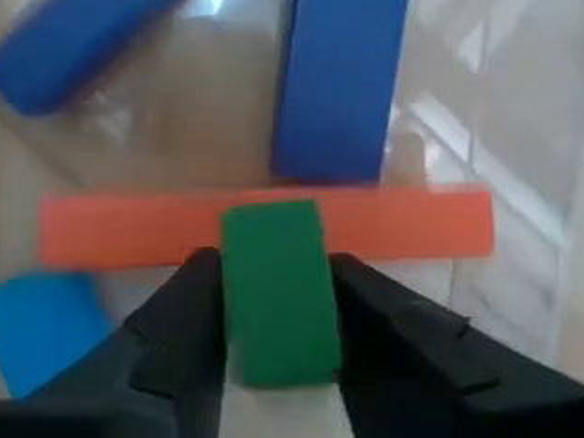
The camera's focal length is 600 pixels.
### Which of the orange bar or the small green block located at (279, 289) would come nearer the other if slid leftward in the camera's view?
the orange bar

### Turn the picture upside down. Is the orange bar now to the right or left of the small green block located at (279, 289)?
left

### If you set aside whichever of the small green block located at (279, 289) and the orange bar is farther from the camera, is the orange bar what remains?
no

